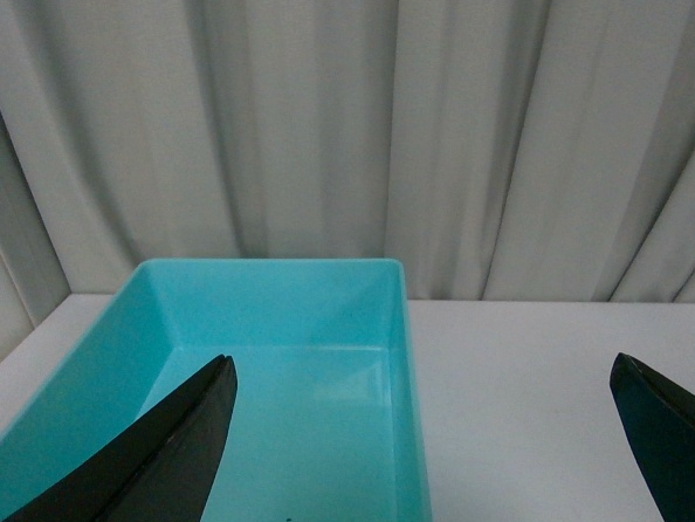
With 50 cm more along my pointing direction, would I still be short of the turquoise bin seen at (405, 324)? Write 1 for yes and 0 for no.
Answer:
0
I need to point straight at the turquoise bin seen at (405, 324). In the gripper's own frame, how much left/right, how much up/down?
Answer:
right: 1.5 cm, down: 14.6 cm
